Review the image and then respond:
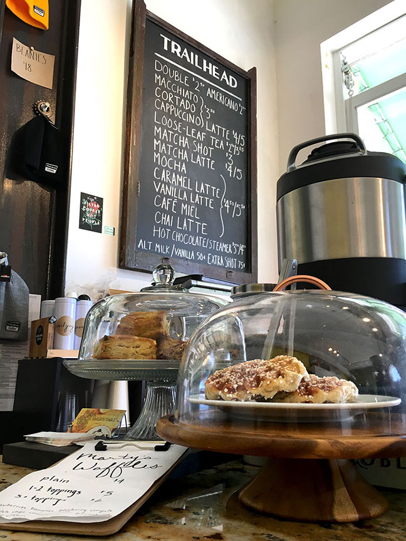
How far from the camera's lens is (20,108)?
6.49 ft

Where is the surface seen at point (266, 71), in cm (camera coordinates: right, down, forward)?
(45, -139, 316)

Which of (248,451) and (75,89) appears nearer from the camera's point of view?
(248,451)

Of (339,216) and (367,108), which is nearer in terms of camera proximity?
(339,216)

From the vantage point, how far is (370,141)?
2.85m

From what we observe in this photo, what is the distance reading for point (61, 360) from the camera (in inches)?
45.1

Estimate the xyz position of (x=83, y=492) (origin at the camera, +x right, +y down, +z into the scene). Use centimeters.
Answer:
(-14, 27, 54)

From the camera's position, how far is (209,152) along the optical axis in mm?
2645

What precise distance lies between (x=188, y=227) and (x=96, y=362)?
167cm

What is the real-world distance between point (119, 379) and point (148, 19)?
2182mm

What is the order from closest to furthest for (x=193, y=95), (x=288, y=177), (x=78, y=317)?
1. (x=288, y=177)
2. (x=78, y=317)
3. (x=193, y=95)

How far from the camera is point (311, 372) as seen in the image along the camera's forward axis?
64 centimetres

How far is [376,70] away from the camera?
2.84 metres

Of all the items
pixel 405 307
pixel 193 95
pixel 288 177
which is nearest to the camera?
pixel 405 307

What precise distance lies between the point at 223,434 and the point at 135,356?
1.28 ft

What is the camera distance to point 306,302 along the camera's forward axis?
0.69m

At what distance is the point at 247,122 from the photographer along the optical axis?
2893mm

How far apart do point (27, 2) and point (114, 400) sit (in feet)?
5.85

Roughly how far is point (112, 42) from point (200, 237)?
1.08 meters

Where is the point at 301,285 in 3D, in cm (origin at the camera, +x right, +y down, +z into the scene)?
(23, 3, 103)

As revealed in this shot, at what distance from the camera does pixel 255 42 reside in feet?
10.2

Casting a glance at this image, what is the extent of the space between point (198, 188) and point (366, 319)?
1956mm

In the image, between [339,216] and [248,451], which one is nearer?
[248,451]
